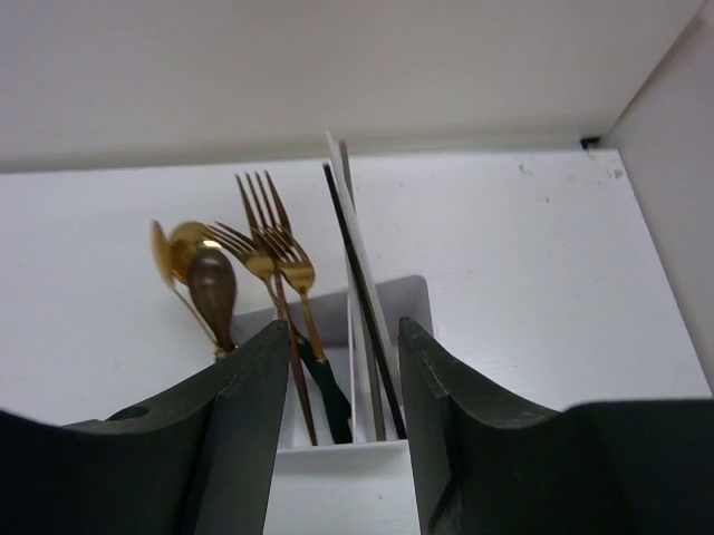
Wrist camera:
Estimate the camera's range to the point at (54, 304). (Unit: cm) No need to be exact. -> 40 centimetres.
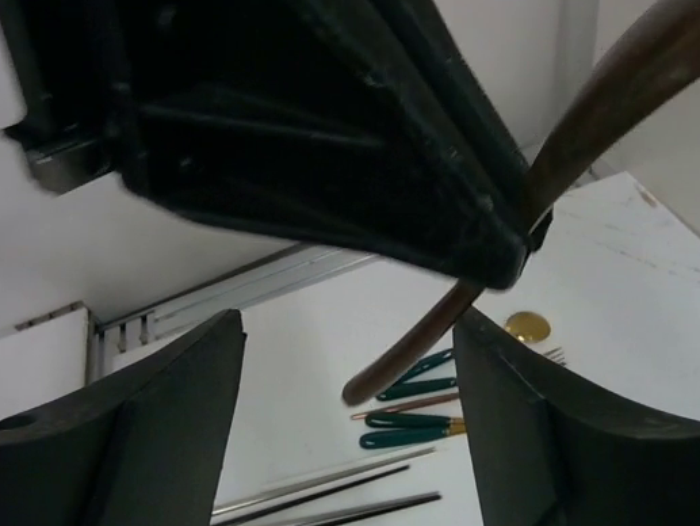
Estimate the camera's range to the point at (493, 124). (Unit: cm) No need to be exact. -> 10 centimetres.
